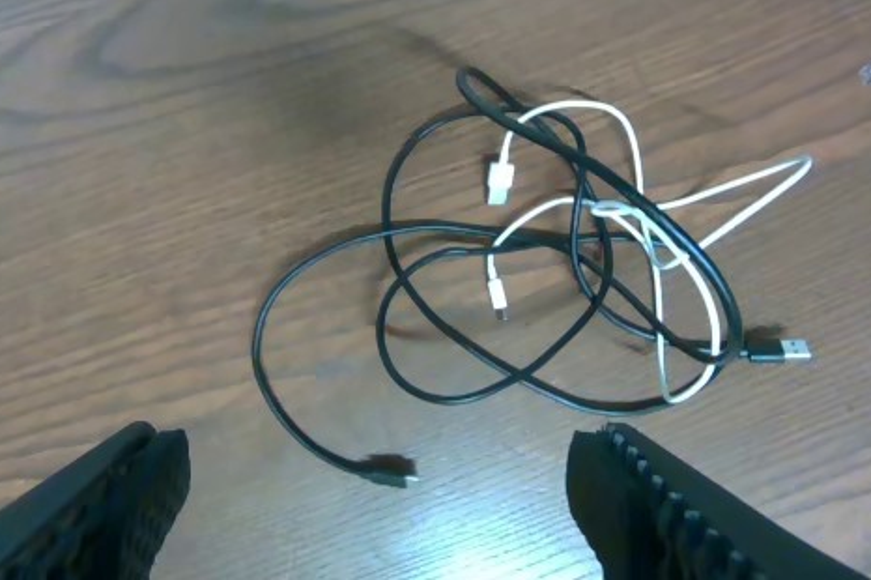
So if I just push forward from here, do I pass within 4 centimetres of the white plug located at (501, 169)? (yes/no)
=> no
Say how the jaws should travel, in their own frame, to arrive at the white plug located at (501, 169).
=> 7.4 centimetres to the right; 5.1 centimetres down; 28.3 centimetres forward
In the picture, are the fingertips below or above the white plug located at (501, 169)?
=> below
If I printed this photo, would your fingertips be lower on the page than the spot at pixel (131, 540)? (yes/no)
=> no
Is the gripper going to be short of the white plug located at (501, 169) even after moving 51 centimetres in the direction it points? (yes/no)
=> no
